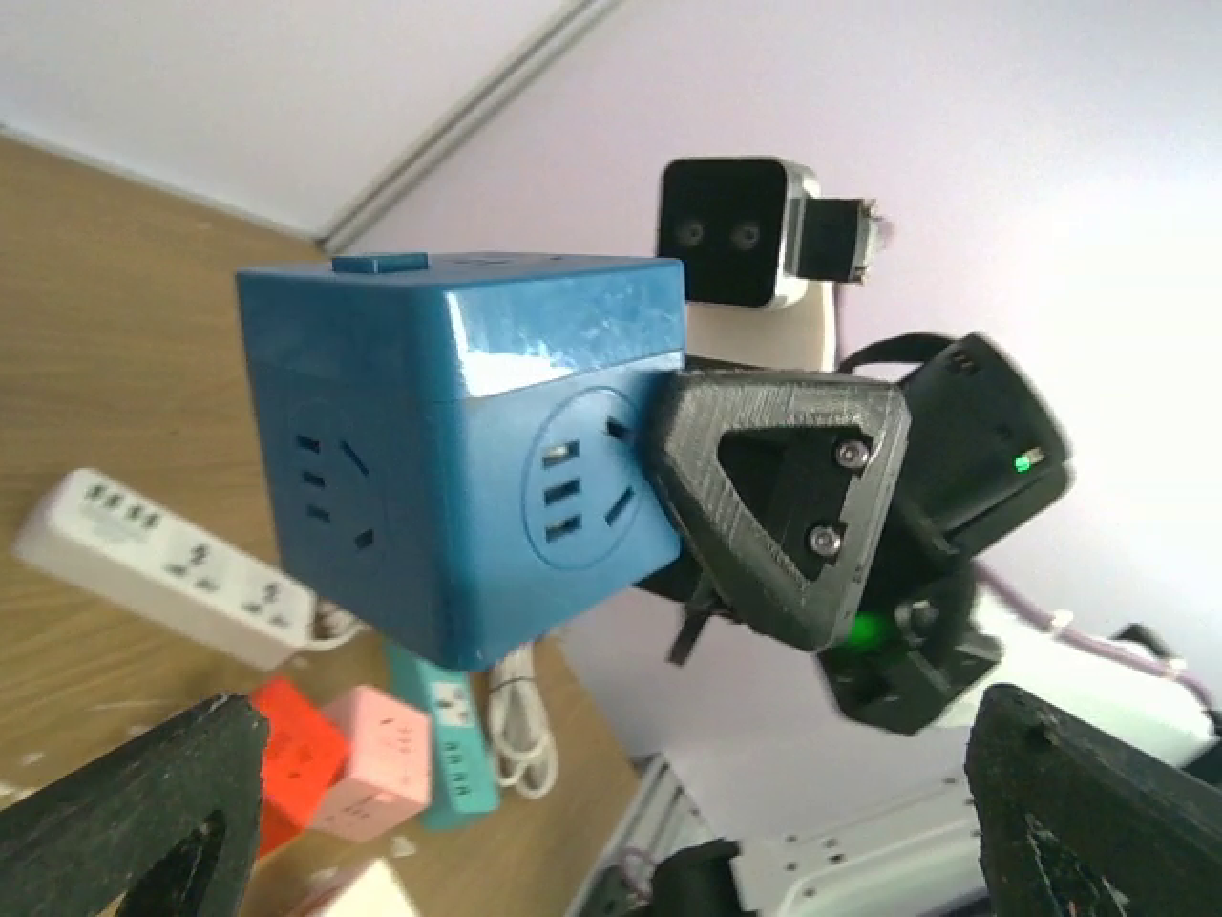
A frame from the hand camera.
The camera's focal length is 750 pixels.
To push the pink cube socket at (x=384, y=788) away from the white power strip at (x=100, y=535), should I put my hand on the right or left side of the pink cube socket at (x=384, y=788), as seen from the camera?
=> left
In a swap of the white power strip at (x=100, y=535) and the teal power strip at (x=464, y=788), is the white power strip at (x=100, y=535)'s trip across the image toward the right or left?
=> right
To centre the pink cube socket at (x=384, y=788), which direction would be productive to pan, left or right?
=> left
